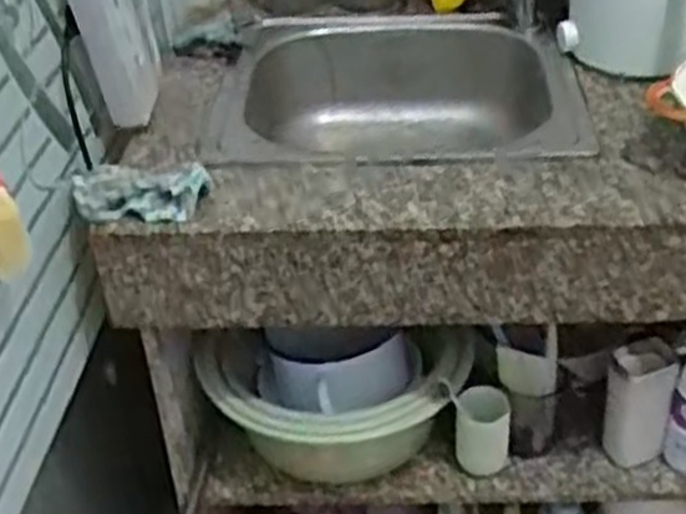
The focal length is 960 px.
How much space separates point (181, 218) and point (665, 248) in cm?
44.3

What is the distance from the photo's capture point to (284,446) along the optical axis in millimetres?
1039

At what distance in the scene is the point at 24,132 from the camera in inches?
33.15

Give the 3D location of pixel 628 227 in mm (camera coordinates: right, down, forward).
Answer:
(257, -27, 857)

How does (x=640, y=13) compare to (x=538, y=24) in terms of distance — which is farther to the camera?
(x=538, y=24)

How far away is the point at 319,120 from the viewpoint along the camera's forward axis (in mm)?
1237

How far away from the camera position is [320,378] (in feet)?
3.511

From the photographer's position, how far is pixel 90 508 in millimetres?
1126

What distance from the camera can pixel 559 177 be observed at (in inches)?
36.48

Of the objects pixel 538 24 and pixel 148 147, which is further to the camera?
pixel 538 24

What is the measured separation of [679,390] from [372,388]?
33.4 cm

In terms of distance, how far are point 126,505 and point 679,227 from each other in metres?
0.689

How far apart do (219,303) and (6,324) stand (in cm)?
19.3

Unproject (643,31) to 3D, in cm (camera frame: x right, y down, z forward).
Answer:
(33.6, -25.2, 106.0)

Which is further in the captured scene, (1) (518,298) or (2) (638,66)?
(2) (638,66)

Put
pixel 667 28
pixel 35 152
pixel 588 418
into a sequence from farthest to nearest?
pixel 588 418 → pixel 667 28 → pixel 35 152

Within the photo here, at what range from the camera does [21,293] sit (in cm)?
83.9

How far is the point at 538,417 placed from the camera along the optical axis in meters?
1.113

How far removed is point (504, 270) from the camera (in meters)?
0.890

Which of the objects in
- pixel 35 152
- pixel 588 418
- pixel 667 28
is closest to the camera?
pixel 35 152

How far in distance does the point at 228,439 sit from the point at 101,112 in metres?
0.369

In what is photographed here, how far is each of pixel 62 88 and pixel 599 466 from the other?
707 mm

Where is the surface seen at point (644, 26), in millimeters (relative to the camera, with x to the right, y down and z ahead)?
(336, -257, 1056)
